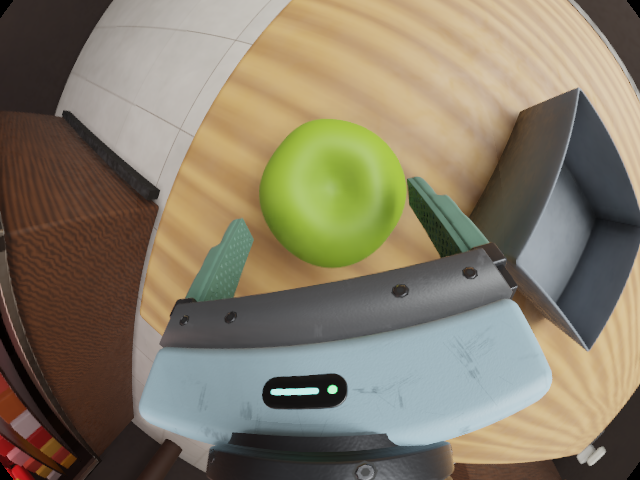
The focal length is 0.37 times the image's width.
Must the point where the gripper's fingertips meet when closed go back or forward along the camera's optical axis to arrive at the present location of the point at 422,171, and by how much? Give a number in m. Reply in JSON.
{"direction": "forward", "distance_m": 0.055}

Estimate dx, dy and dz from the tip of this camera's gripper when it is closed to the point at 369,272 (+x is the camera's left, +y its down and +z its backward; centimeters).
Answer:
(-4.7, 5.2, -8.1)

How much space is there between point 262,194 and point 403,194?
0.11 m

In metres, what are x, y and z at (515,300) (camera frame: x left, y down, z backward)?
(-0.246, 0.076, -0.217)

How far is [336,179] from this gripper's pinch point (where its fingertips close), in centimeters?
2.7

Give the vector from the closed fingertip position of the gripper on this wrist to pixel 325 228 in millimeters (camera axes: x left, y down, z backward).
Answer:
(0, 12, -4)

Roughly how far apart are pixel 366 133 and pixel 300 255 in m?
0.10

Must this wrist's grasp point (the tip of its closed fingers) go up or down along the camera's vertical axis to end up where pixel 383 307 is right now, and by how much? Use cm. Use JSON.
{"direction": "down", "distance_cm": 3.6}

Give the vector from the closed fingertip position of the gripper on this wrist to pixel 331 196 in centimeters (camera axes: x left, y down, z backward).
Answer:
(-0.5, -1.1, -1.1)

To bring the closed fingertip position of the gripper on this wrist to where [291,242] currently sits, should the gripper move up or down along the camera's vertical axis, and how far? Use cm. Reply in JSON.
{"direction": "down", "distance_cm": 2.1}

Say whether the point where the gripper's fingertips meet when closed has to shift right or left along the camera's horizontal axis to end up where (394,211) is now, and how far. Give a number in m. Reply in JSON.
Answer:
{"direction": "right", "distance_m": 0.051}

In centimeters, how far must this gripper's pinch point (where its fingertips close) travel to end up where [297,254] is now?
4.3

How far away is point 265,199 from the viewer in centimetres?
16.1

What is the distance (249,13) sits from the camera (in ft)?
2.84

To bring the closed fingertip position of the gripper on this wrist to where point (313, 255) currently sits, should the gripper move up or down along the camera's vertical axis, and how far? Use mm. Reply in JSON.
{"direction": "down", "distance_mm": 30}

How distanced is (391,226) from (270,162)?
99 millimetres

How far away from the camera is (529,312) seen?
0.22m

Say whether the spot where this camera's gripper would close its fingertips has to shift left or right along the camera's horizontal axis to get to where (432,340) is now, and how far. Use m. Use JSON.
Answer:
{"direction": "right", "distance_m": 0.021}

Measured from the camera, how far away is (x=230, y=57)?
0.94 metres

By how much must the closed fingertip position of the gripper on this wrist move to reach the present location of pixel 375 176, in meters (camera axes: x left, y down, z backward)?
(-0.034, -0.023, 0.001)
